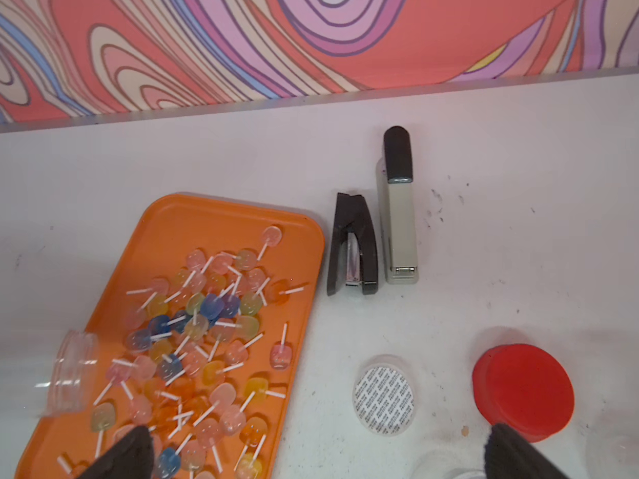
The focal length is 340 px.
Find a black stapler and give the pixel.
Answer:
(352,245)

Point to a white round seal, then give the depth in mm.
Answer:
(383, 393), 306 mm

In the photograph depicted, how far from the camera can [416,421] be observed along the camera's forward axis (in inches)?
11.58

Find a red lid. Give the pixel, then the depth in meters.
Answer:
(524, 393), 0.268 meters

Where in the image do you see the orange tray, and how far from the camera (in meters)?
(188, 218), 0.413 meters

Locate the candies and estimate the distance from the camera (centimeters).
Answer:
(192, 366), 32.9 centimeters

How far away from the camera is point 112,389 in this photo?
33.0 centimetres

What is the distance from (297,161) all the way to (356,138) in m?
0.081

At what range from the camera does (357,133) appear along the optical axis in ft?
1.478

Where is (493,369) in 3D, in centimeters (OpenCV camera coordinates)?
(14.3, 10.0, 27.9)

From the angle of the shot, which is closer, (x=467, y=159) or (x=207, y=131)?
(x=467, y=159)

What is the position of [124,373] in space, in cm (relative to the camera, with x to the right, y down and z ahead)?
(-19.0, 12.2, 33.4)

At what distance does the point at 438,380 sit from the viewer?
307 millimetres

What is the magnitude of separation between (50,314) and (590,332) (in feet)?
1.797

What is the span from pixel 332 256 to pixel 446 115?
0.818ft

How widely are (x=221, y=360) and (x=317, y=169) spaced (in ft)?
0.766

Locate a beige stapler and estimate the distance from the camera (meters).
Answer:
(397, 218), 0.338 meters

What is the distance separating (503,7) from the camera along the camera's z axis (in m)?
0.421

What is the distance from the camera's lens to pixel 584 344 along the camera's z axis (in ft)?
1.009

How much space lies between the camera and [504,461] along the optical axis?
0.278 feet

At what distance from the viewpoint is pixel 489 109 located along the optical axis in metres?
0.447

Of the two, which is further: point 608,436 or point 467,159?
point 467,159

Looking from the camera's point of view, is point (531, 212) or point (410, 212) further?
point (531, 212)
